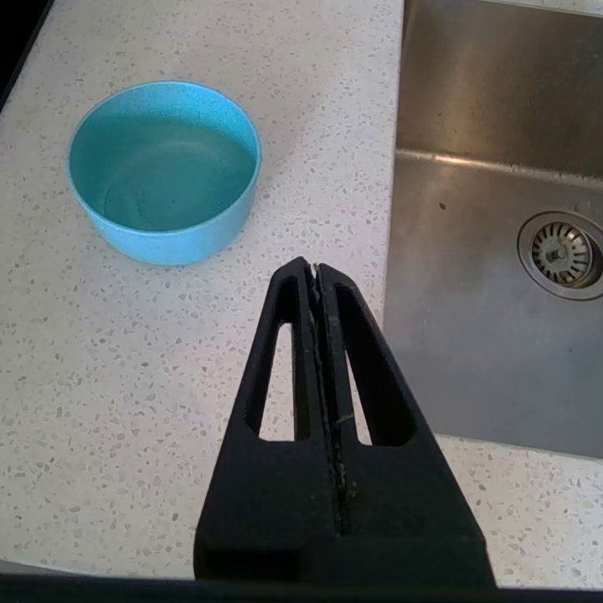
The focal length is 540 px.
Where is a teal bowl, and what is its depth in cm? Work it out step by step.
Location: (164, 143)
Edges: (143, 260), (178, 81)
Size in pixels = sqrt((178 - 143)^2 + (260 - 81)^2) = 182 px
Real size ≈ 12.0 cm
Depth = focal length * real size / size in pixels = 540 * 12.0 / 182 = 35.6 cm
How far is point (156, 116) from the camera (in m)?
0.37
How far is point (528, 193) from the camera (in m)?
0.56
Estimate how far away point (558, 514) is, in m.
0.30
